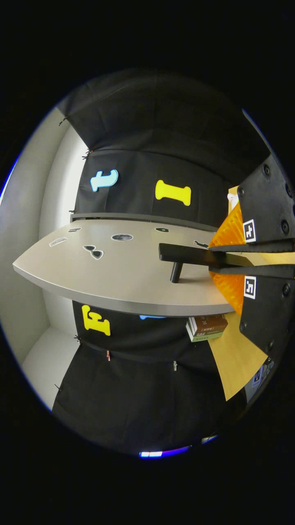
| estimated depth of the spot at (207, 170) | 37 inches |
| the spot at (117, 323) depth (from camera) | 36 inches |
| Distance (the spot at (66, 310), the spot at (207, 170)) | 81 inches |
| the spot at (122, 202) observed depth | 38 inches |
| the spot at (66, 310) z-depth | 40 inches |
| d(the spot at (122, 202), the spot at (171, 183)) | 19 inches |
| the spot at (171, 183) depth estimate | 38 inches |
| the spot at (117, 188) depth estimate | 37 inches |
